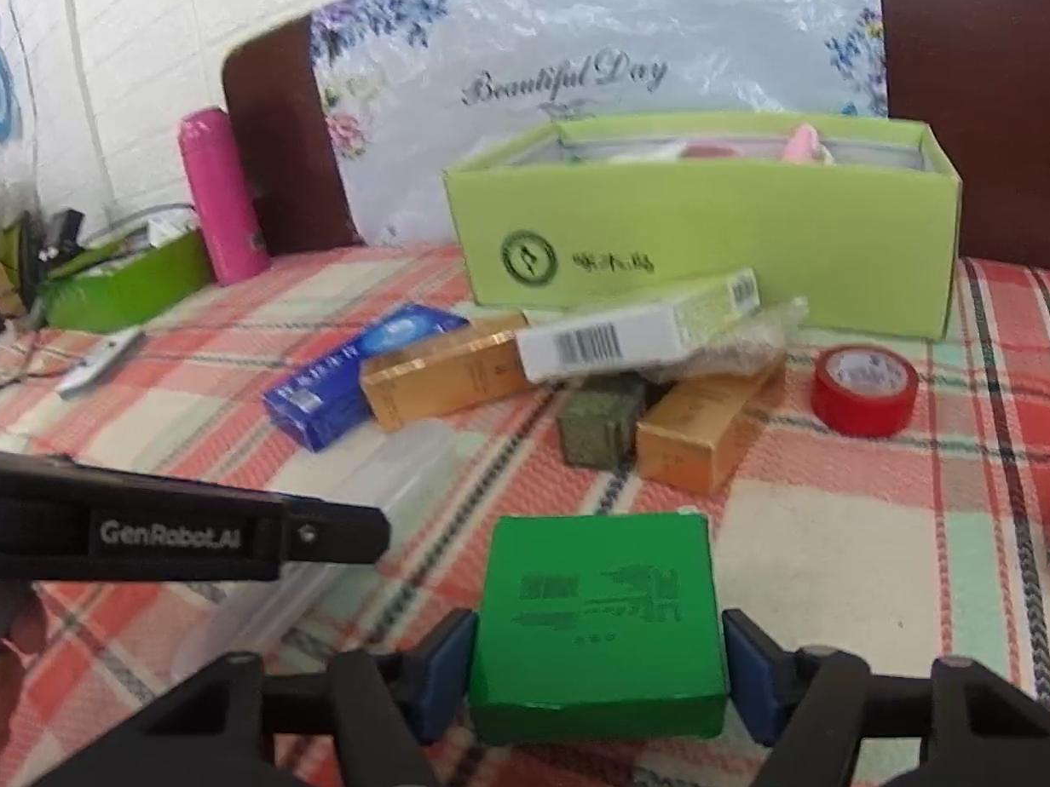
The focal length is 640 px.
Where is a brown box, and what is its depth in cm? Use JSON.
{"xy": [443, 375], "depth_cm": 28.0}
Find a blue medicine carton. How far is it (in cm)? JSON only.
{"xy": [315, 405], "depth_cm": 28.6}
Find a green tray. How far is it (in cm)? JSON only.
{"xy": [102, 301], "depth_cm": 50.9}
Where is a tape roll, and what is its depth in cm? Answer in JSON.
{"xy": [864, 393], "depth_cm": 24.0}
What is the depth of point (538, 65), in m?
0.417
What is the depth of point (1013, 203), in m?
0.349
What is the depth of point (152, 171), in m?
0.652
